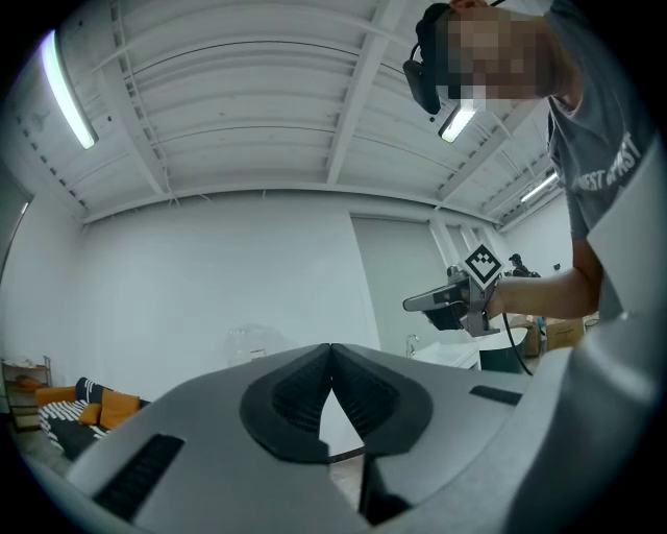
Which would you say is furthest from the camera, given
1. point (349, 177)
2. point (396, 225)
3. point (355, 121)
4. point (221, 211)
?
point (396, 225)

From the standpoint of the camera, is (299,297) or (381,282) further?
(381,282)

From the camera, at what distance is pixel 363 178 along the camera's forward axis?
1622 millimetres

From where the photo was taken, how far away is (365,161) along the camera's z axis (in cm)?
144.8

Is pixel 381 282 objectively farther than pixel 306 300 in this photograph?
Yes

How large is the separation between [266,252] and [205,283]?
1.838 feet

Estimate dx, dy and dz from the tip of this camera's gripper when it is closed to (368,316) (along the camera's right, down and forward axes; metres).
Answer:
(0.297, 0.354, 1.141)

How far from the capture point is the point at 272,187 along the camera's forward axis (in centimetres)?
138.0

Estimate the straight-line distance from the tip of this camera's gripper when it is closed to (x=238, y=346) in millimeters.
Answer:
917

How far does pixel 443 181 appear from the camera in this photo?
5.839 ft

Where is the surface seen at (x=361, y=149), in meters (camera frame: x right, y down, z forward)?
(0.290, -1.160, 1.319)

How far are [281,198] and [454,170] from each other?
2.244m

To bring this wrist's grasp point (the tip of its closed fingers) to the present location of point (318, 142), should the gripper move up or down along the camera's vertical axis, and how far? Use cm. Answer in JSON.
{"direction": "up", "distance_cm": 118.7}

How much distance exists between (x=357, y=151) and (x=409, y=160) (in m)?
0.624

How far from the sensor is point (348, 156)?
138.5cm

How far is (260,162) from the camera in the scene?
4.139 ft

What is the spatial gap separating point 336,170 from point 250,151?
816 millimetres

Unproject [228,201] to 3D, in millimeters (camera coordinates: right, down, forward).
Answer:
(-1046, -670, 1367)

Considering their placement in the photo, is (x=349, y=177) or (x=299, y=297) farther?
(x=349, y=177)

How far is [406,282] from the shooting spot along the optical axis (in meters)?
1.636

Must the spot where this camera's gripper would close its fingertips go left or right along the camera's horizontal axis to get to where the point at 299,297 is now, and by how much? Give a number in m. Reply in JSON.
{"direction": "left", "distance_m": 0.257}

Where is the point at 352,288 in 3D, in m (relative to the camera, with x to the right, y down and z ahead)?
(0.179, 0.178, 1.316)

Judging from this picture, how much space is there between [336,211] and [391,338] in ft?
4.545

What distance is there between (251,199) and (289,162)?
531 millimetres

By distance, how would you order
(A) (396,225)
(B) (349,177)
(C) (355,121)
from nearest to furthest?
1. (C) (355,121)
2. (B) (349,177)
3. (A) (396,225)

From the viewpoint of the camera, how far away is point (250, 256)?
1229mm

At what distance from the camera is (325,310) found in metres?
1.202
